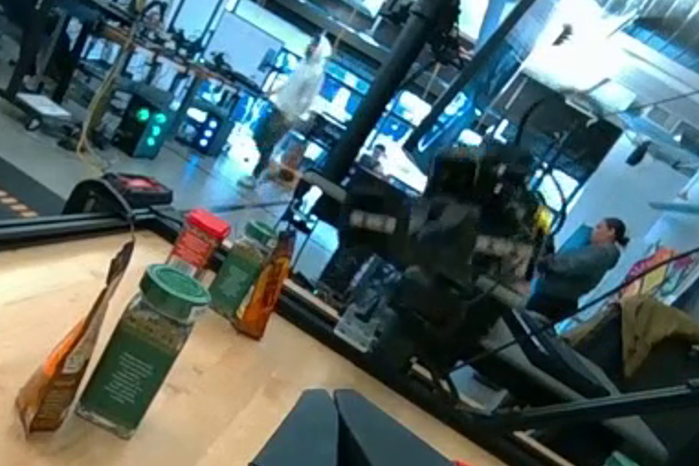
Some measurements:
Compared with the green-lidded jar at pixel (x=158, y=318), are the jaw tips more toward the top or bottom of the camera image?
bottom
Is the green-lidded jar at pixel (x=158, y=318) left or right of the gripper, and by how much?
left 8.0cm
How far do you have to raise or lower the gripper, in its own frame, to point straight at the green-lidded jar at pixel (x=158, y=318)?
down 6.7cm
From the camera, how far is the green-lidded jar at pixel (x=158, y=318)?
around 36.4cm
